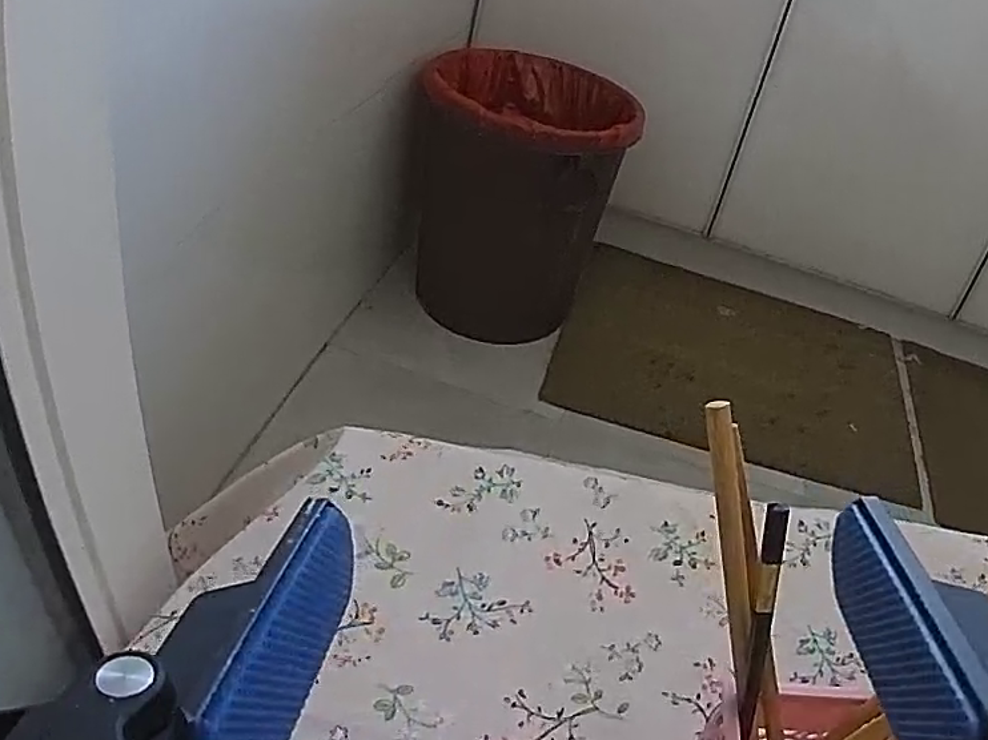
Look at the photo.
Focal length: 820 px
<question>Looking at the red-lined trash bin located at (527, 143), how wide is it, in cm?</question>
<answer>21.2 cm</answer>
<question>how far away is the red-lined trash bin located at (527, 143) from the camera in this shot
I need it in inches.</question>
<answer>32.6 in</answer>
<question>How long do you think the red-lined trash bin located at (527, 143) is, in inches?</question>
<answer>14.3 in</answer>
